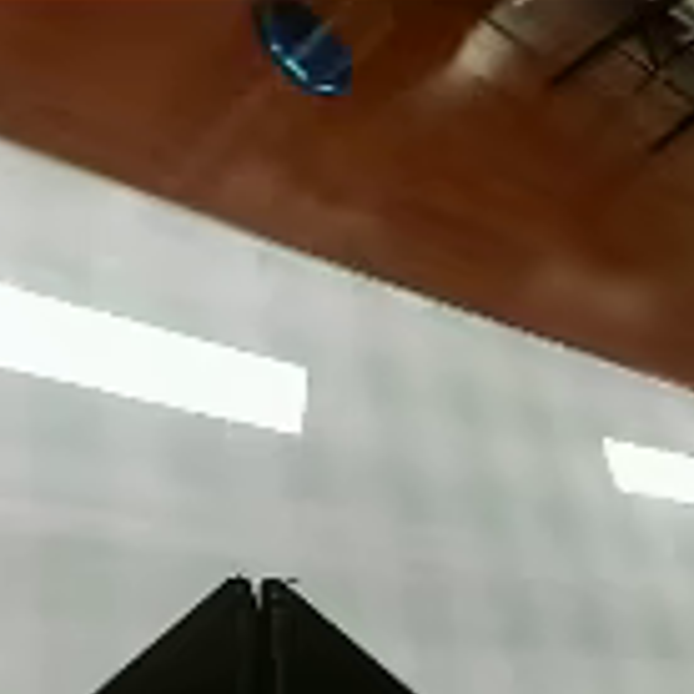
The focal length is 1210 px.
From the camera's viewpoint, is pixel column 575, row 495 closer in than pixel column 77, row 646? (Y/N)
Answer: N
From the camera's viewpoint, is pixel column 103, row 304 closer in than pixel column 284, row 279? (Y/N)
Answer: Y
From the camera's viewpoint, is pixel column 213, row 379 closer in than pixel column 88, row 480? (Y/N)
Answer: N
So how far is pixel column 284, row 279 from pixel column 88, row 480, in meters? Roughly is fine. Reply in plain English.
Answer: I'd say 0.22 meters.
What is the depth value of pixel column 661, row 399, in meters? Roughly is fine. Reply in plain English.
Answer: Maybe 0.98 meters.
What's the as-the-crow-flies distance from pixel column 661, row 399 to pixel column 77, row 646, in meters? Roughly is fine. Reply in plain English.
Answer: Roughly 0.61 meters in a straight line.
